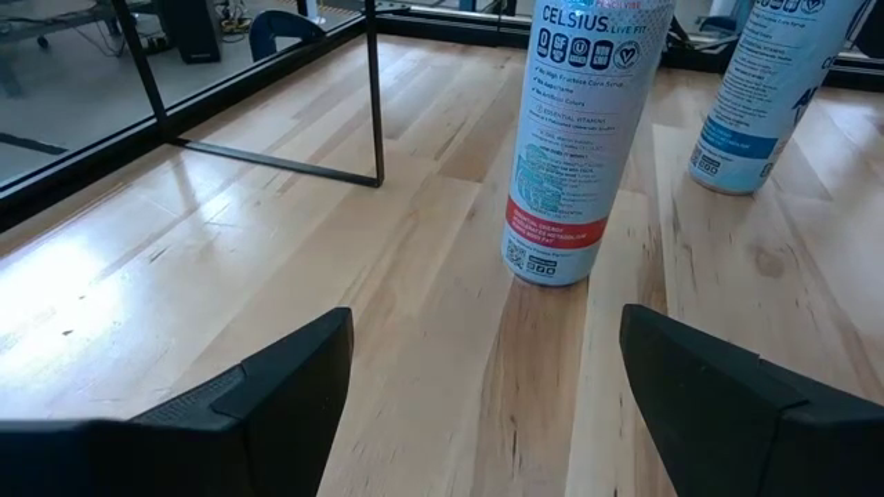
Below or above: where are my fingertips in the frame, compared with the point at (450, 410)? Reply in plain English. In the frame, the fingertips are above the point at (450, 410).
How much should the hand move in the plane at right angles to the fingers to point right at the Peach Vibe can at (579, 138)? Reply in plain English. Go 2.0 inches to the right and 1.4 inches up.
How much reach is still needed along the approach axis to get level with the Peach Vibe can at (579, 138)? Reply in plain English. Approx. 4.3 inches.
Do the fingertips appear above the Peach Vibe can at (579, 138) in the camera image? No.
